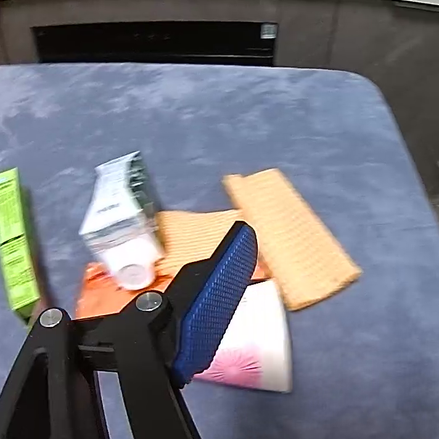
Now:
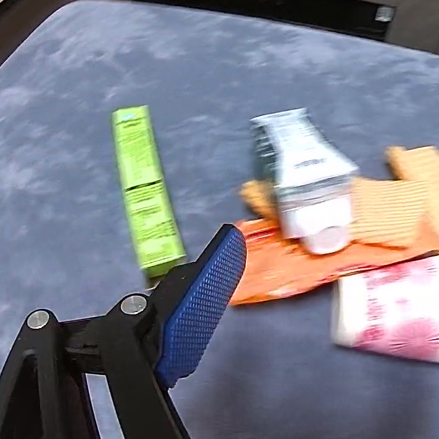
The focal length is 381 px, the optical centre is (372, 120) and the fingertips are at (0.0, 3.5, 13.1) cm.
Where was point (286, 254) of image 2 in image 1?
[116, 291]
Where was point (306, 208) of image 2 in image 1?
[111, 249]
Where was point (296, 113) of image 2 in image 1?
[129, 157]
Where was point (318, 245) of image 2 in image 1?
[125, 282]
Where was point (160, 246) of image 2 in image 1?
[23, 290]
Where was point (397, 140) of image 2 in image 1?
[241, 167]
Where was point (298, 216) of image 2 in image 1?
[106, 257]
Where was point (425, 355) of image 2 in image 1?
[246, 382]
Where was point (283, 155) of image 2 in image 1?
[94, 202]
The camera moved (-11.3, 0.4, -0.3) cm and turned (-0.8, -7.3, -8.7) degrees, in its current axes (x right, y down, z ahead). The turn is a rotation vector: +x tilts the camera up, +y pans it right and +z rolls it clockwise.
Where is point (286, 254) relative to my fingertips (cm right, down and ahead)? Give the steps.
In image 1: (116, 291)
Lens distortion: too large to triangulate
Depth by eye ≈ 22.4 cm
Right of the camera ≈ -5.4 cm
Down from the camera ≈ 8.5 cm
From the fingertips = (right, down, depth) - fingertips = (-5.4, 8.5, 22.4) - (0.0, 3.5, 13.1) = (-5.4, 5.0, 9.3) cm
Between the fingers? no
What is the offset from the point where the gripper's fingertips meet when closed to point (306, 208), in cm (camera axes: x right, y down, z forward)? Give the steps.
In image 1: (111, 249)
Lens distortion: too large to triangulate
Depth by eye ≈ 21.1 cm
Right of the camera ≈ -3.8 cm
Down from the camera ≈ 5.0 cm
From the fingertips = (right, down, depth) - fingertips = (-3.8, 5.0, 21.1) - (0.0, 3.5, 13.1) = (-3.8, 1.5, 8.0) cm
Between the fingers? no
